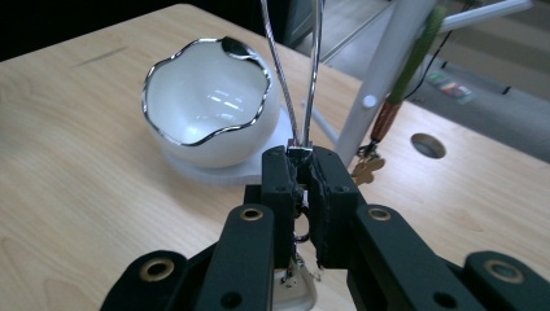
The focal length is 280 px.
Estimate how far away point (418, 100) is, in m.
1.668
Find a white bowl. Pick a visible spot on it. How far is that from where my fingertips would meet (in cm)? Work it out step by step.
Where the fingertips would meet: at (296, 171), depth: about 11.2 cm
White bowl: at (210, 99), depth: about 32.0 cm
Forward = object depth - fingertip depth = 32.0 - 11.2 = 20.8 cm
Right of the fingertips: about -8.1 cm
Down from the fingertips: about -7.0 cm
Total distance = sqrt(forward^2 + right^2 + down^2) = sqrt(20.8^2 + (-8.1)^2 + (-7.0)^2) = 23.4 cm
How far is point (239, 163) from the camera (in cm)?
30.6
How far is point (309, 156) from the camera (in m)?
0.108
